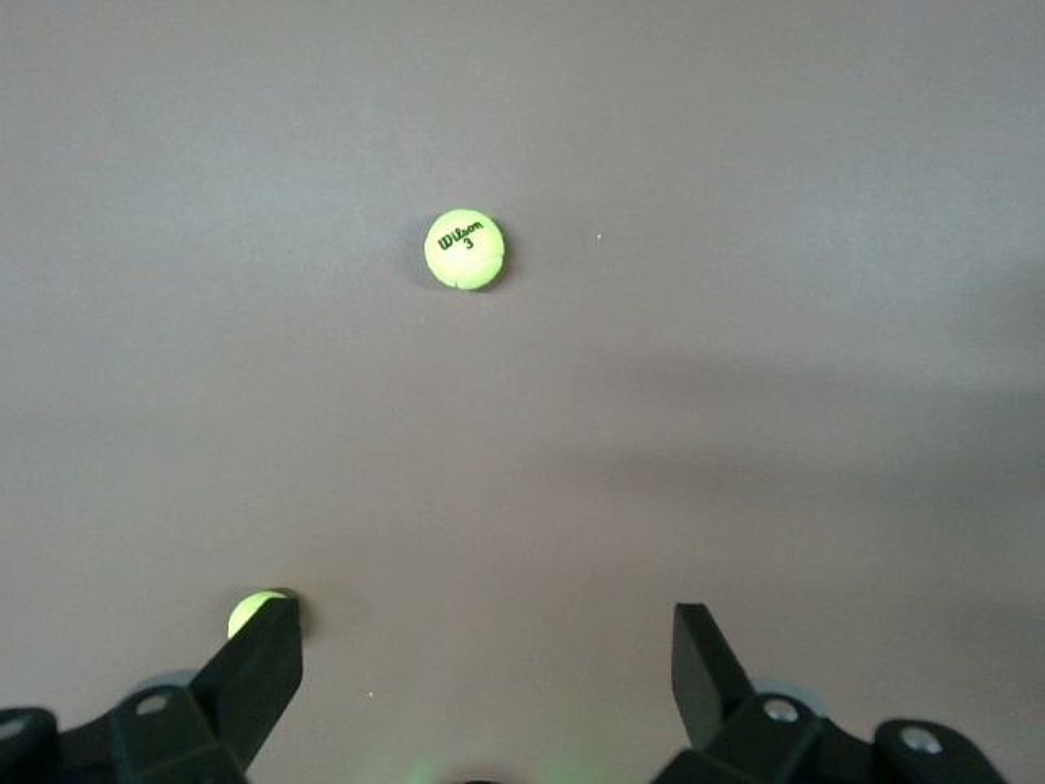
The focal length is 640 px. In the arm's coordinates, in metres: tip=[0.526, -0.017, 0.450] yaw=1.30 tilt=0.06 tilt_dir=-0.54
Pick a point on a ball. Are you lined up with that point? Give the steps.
Ball: at (466, 244)
Going straight down, the gripper lands at: (524, 395)
Gap right in the picture ~ -0.045 m
Gap up in the picture ~ 0.138 m
Picture right, in the arm's axes = (cos(yaw), sin(yaw)) = (cos(1.30), sin(1.30)) = (0.267, 0.964)
Picture up, in the arm's axes = (-sin(yaw), cos(yaw)) = (-0.964, 0.267)
Move = gap right * picture right + gap up * picture up = -0.045 * (0.267, 0.964) + 0.138 * (-0.964, 0.267) = (-0.145, -0.007) m
Goal = tip + move = (0.526, -0.017) + (-0.145, -0.007) = (0.381, -0.024) m
Length of the move = sqrt((-0.145)**2 + (-0.007)**2) = 0.145 m
Lined up (within 0.02 m)? 0.145 >= 0.02, so no
